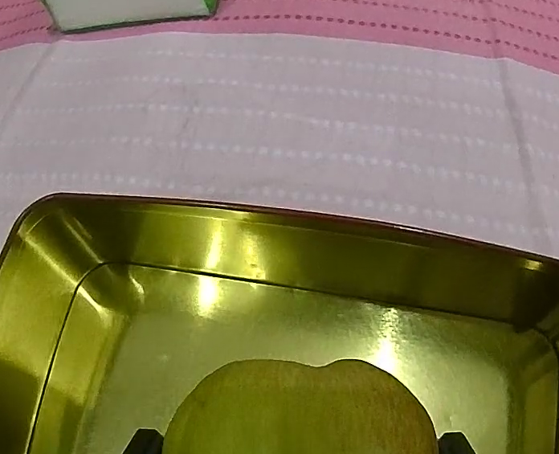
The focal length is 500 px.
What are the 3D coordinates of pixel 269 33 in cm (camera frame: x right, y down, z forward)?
(-0.6, -10.0, 23.9)

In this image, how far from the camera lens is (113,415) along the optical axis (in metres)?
0.146

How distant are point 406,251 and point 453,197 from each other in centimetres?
6.9

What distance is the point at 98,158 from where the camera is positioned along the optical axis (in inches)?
8.04

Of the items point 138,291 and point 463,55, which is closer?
point 138,291

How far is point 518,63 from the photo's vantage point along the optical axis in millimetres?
218

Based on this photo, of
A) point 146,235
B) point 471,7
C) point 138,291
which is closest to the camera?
point 146,235

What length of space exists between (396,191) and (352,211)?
1.9 centimetres

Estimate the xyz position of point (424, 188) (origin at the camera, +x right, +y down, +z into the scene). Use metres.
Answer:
(0.055, -0.016, 0.183)

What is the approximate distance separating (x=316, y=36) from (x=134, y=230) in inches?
5.75

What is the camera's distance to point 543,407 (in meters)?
0.136

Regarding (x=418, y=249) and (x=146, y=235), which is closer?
(x=418, y=249)

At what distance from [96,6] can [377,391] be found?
0.823 feet

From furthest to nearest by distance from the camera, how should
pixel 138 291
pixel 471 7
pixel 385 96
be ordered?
pixel 471 7, pixel 385 96, pixel 138 291

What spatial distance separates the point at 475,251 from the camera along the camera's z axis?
0.379 feet

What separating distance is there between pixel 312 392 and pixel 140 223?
75 millimetres

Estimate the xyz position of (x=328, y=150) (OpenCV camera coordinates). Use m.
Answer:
(0.019, -0.031, 0.196)

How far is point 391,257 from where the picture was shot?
5.06 inches

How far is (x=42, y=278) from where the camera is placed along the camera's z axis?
0.144m

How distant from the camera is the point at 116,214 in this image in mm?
136

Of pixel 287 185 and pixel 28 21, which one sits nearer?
pixel 287 185

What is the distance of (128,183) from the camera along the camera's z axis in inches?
7.69
